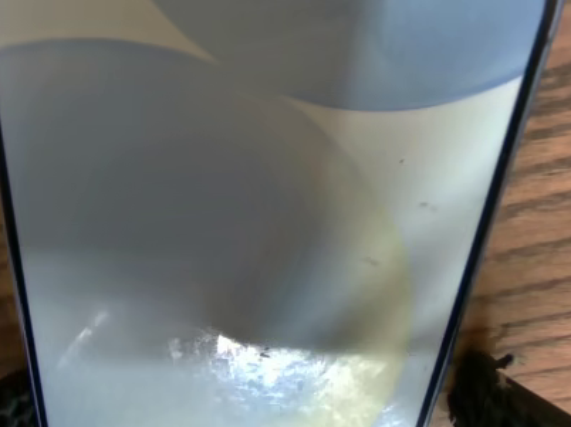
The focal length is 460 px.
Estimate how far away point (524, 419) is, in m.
0.08
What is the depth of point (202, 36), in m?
0.07
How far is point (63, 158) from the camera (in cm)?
7.2
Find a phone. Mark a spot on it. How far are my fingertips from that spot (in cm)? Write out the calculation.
Where the fingertips would meet: pixel (231, 393), depth: about 9.5 cm
Phone: pixel (254, 124), depth: about 7.0 cm
Ahead = object depth - fingertip depth = 7.0 - 9.5 = -2.5 cm
Right of the fingertips: about 0.4 cm
Down from the fingertips: about -5.0 cm
Straight-line distance = sqrt(ahead^2 + right^2 + down^2) = sqrt((-2.5)^2 + 0.4^2 + (-5.0)^2) = 5.6 cm
